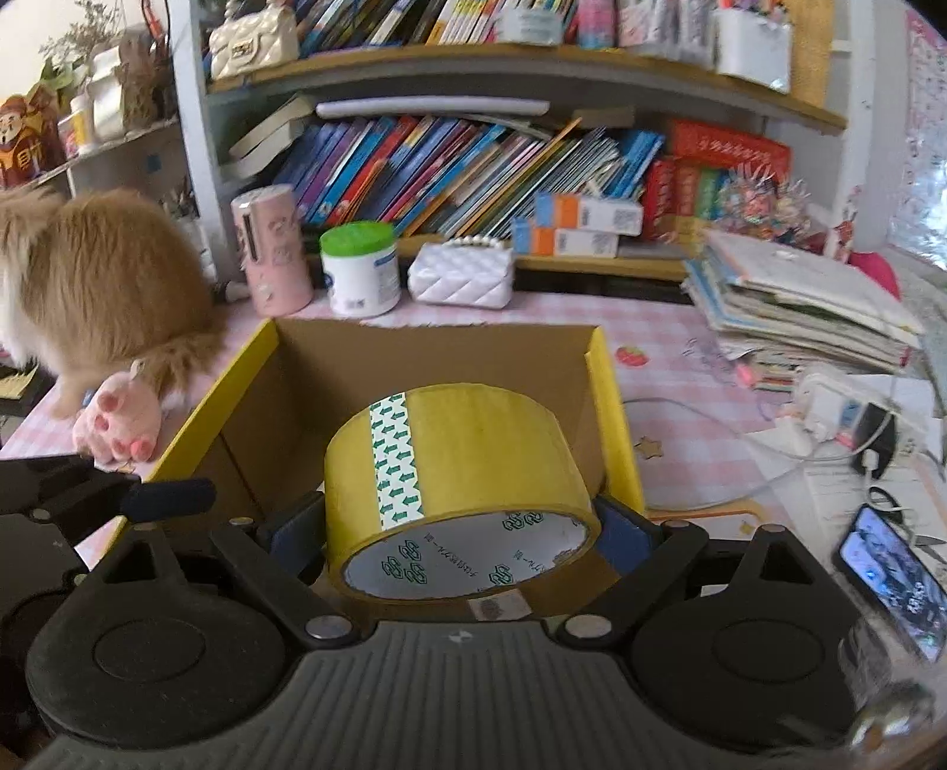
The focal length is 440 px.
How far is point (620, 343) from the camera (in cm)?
48.3
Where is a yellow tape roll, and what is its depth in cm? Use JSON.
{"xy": [455, 490], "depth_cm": 10.6}
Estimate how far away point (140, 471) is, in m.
0.342
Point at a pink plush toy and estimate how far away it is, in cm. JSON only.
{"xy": [119, 423], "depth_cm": 32.4}
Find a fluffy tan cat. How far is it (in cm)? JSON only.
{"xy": [103, 284], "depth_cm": 37.7}
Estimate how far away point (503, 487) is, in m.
0.107
